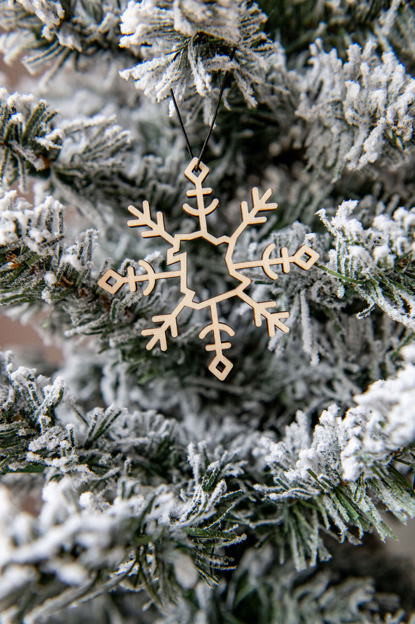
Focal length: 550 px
Input: does the wooden snowflake ornament at (182,273) exceed 0.45 m in distance from the camera
Output: nope
Input: Looking at this photo, what's the depth of the hanging string at (213,117) in m?
Output: 0.225
Input: How far from the camera would you say pixel (2,412) is in m?
Output: 0.201
Input: What's the depth to pixel (359,114) in m?
Output: 0.217
Input: Tell me the distance from the viewpoint to pixel (367,267). Measure in m.
Output: 0.194
